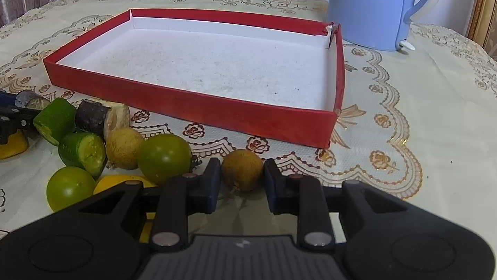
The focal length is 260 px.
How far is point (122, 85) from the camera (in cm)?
20.7
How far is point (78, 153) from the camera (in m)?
0.143
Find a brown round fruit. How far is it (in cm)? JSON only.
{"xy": [242, 168], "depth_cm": 13.7}
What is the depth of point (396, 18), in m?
0.331
